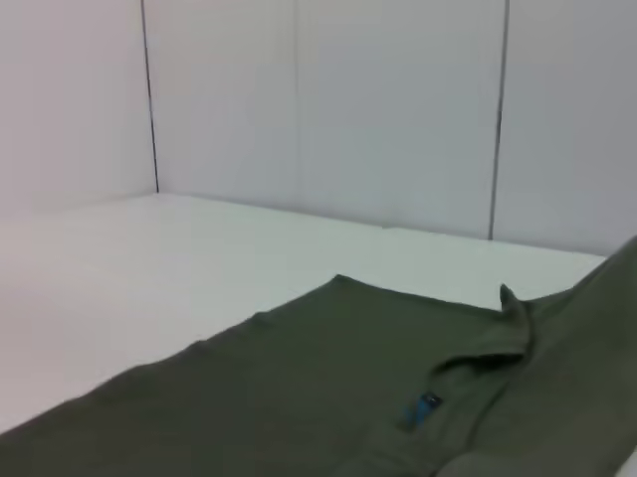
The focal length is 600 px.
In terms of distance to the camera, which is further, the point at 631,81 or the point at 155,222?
the point at 155,222

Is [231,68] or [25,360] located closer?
[25,360]

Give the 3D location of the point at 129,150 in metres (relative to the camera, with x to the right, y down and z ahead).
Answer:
(-0.388, -0.197, 1.301)

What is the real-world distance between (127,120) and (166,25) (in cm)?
21.3

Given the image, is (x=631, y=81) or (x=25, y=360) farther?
(x=631, y=81)

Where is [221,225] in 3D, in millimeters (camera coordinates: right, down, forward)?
(-163, -31, 1090)

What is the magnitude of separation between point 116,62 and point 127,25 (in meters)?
0.08

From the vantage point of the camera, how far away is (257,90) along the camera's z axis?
1179mm

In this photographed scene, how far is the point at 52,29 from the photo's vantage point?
1.11m

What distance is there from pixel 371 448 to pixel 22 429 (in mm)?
254

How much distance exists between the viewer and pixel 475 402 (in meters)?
0.47

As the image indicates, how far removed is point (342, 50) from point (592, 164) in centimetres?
45.0

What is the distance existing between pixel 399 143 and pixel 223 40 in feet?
1.40

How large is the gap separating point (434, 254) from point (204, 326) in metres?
0.40

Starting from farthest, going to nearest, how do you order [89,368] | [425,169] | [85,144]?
[85,144] → [425,169] → [89,368]

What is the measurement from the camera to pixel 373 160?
1070 mm

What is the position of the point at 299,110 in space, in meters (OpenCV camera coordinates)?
(-0.024, -0.247, 1.135)

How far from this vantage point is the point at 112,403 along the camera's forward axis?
47.9 centimetres

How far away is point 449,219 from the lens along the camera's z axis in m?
1.01

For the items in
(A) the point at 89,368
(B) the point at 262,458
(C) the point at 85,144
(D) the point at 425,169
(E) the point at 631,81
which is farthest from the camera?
(C) the point at 85,144

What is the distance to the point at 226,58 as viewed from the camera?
1.20 metres

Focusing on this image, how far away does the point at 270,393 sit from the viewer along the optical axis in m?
0.49

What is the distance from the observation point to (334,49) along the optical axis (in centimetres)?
106.3
